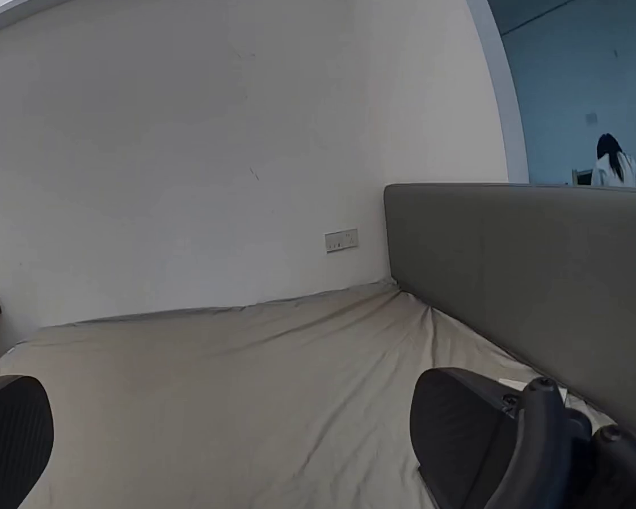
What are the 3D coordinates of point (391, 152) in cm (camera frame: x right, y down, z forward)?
(38.3, -49.0, 156.1)

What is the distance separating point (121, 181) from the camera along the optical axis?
132.1cm

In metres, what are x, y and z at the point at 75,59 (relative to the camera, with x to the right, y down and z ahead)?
(-1.190, -1.018, 1.113)

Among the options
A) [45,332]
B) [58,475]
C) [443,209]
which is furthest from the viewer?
[45,332]

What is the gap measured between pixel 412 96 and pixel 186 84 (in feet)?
3.443

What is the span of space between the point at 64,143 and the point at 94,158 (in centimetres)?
19.7

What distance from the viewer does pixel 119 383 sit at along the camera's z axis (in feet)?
2.984

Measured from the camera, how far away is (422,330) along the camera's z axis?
1.168 meters

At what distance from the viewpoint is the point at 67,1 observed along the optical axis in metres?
1.006

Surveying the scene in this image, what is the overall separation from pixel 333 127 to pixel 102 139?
116.5 centimetres

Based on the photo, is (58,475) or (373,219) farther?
(373,219)

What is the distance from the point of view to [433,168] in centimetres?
127.5

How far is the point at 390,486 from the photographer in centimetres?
54.9

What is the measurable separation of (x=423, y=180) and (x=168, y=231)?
1204 mm

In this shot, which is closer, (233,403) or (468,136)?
(233,403)

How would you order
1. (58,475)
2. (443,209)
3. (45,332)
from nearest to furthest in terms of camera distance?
1. (58,475)
2. (443,209)
3. (45,332)

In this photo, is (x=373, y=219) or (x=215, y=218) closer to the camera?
(x=215, y=218)

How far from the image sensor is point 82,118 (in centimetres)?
119.7

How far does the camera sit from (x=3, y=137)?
3.491ft

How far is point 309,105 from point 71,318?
1708mm

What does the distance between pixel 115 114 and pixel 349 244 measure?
4.464ft

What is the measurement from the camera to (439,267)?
1250 millimetres

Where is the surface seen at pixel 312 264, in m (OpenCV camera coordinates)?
(-0.027, 0.049, 1.651)
